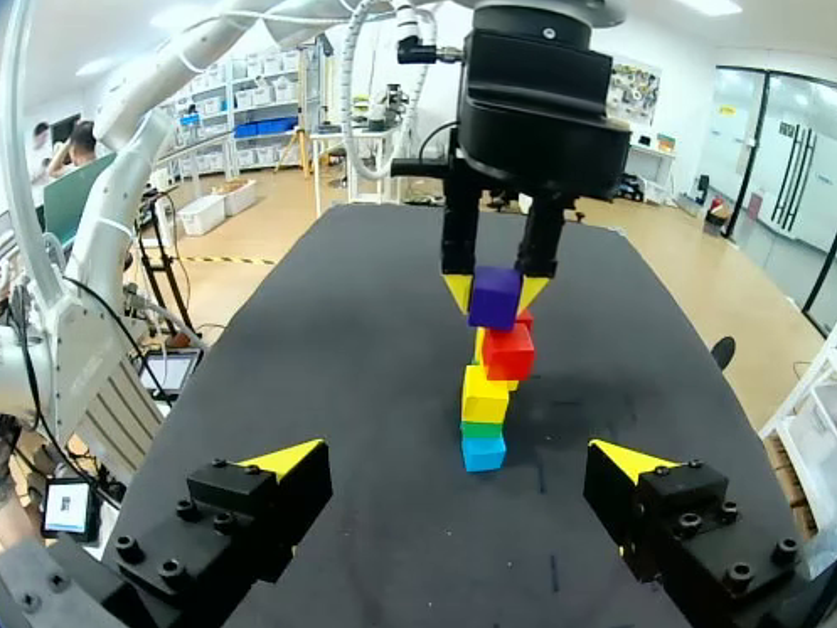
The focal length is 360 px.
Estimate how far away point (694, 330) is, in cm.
48.9
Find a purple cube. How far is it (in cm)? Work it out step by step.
Position in the image: (494, 295)
Opposite edges: (490, 329), (499, 268)
Size in pixels = sqrt((499 - 490)**2 + (329 - 268)**2) = 62 px
True size ~ 4.2 cm
Distance from the camera = focal length * true size / size in pixels = 360 * 4.2 / 62 = 24.4 cm
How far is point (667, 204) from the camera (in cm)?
413.0
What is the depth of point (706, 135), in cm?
368.9
